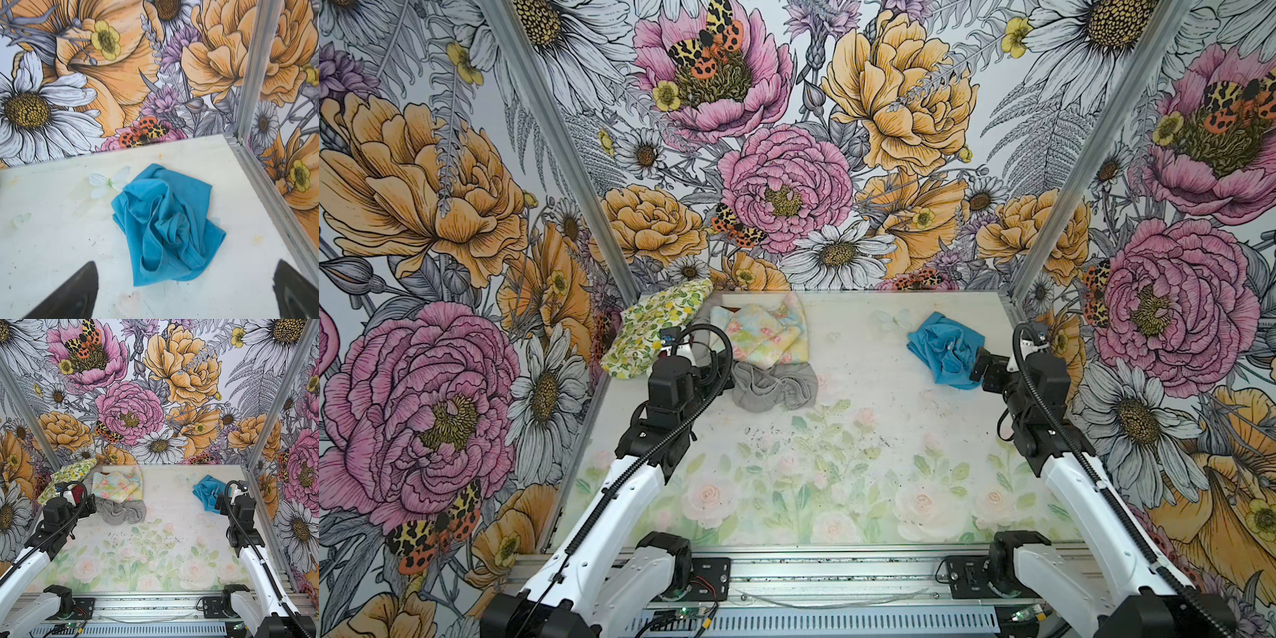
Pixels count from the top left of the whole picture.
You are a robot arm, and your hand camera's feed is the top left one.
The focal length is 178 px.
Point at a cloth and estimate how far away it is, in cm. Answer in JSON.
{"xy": [167, 221], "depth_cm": 26.9}
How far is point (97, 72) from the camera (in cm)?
41.0
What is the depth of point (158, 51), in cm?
40.6
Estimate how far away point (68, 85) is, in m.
0.415
